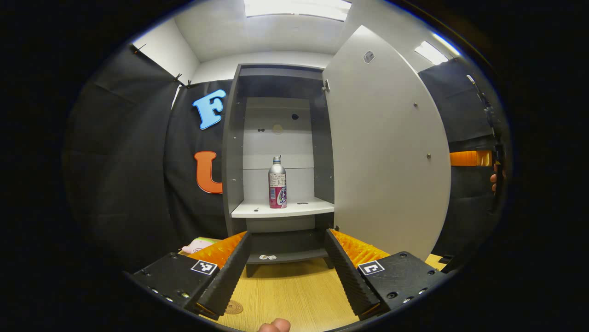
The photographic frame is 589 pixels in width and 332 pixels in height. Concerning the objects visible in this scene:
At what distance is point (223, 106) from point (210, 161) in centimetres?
45.3

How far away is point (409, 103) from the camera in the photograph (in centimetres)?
16.6

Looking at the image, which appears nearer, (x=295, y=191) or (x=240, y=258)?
(x=240, y=258)

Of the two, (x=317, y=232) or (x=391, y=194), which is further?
(x=317, y=232)

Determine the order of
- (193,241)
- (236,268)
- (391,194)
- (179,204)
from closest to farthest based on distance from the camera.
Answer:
(236,268) < (391,194) < (193,241) < (179,204)

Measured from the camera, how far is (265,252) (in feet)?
1.486

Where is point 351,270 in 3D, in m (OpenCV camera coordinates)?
(0.038, 0.076, 0.067)

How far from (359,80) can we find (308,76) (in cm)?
29.9

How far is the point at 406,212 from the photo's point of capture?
18.6 cm

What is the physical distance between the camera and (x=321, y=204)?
514 millimetres

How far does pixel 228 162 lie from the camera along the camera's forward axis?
40.1 centimetres

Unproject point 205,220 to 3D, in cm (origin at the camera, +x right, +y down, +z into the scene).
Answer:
(-54.2, 37.2, 74.3)

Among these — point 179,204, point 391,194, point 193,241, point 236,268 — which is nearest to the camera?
point 236,268

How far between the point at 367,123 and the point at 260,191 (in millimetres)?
537

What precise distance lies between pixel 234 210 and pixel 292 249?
27.7cm

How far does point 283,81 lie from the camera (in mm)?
532

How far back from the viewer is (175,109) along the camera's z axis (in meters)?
0.756

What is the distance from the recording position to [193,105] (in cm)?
81.3

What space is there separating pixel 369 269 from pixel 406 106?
26.6 cm

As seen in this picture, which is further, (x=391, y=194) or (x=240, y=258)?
(x=391, y=194)

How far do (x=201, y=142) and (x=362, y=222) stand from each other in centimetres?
96.2

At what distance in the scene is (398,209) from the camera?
20.5 centimetres

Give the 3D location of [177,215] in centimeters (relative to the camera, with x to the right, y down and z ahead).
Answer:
(-75.7, 35.6, 69.8)
